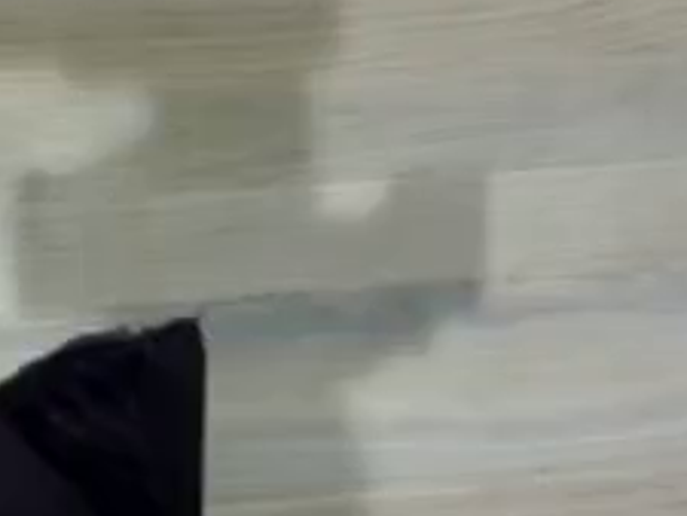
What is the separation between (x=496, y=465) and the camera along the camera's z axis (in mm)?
510

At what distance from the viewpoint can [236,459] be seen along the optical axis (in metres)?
0.485

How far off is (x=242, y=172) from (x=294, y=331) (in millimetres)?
73

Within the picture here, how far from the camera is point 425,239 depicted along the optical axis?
1.603ft

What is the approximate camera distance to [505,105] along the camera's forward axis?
1.597ft

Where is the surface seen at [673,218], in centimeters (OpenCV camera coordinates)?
(14.3, -1.7, 51.0)

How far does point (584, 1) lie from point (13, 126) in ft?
0.806

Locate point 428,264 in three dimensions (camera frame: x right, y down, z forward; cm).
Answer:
(3.6, 0.3, 49.0)

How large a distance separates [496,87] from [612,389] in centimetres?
14.6

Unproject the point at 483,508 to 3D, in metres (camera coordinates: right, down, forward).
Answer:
(0.062, 0.113, 0.512)

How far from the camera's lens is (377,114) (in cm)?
47.6

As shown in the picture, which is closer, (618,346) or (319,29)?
(319,29)

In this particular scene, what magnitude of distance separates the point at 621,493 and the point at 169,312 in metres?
0.223

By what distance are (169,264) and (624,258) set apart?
200 mm

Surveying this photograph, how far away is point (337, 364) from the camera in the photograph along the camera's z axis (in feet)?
1.602

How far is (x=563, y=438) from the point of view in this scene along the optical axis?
1.688 ft

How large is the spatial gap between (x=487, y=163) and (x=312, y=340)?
0.350ft

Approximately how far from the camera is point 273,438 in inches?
19.17

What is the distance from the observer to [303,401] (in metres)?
0.488
